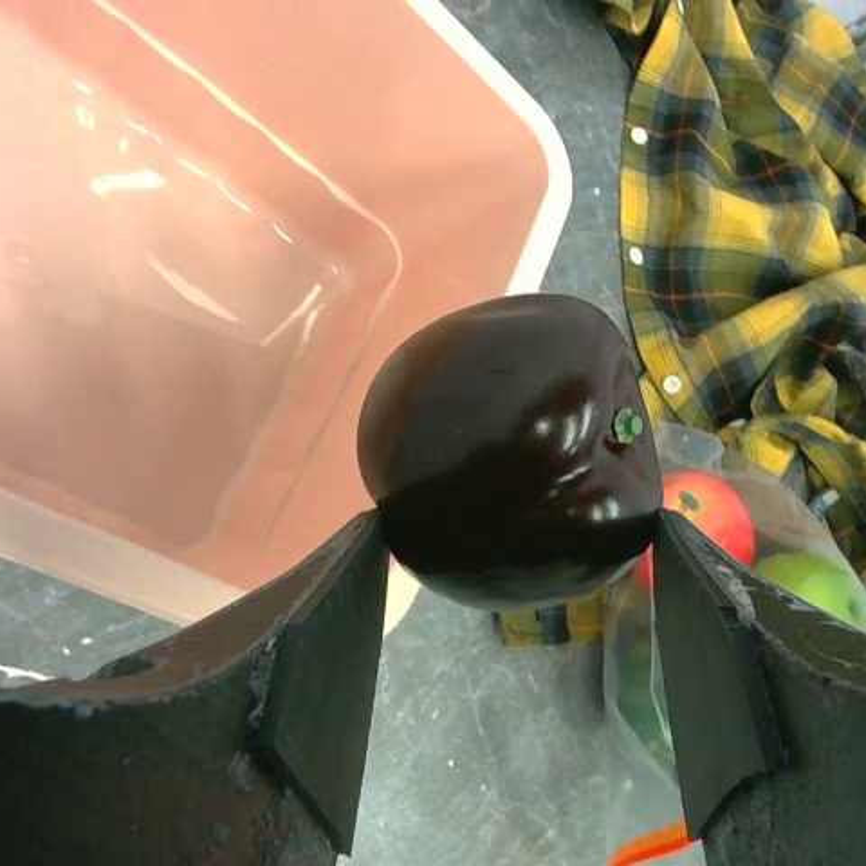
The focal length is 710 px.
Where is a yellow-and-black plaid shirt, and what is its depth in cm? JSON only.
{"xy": [755, 235], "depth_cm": 53.0}
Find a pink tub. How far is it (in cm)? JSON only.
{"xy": [159, 269], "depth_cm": 30.7}
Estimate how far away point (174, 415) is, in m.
0.304
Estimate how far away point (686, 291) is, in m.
0.532
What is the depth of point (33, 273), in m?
0.278
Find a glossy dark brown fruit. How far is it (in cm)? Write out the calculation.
Location: (513, 451)
Edge pixels: (467, 306), (547, 604)
Size in the image = sqrt((547 - 467)^2 + (604 - 306)^2) = 309 px
Actual size ≈ 5.9 cm
Distance from the camera = focal length * actual size / size in the image = 710 * 5.9 / 309 = 13.6 cm
